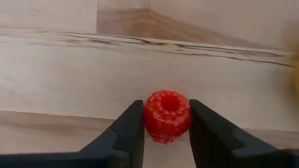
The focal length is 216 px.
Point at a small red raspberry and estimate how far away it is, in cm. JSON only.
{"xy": [166, 115], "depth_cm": 9.5}
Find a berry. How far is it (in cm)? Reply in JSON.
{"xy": [151, 117], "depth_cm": 9.7}
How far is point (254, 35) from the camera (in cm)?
10.5
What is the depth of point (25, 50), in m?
0.10
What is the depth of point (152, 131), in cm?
9.8
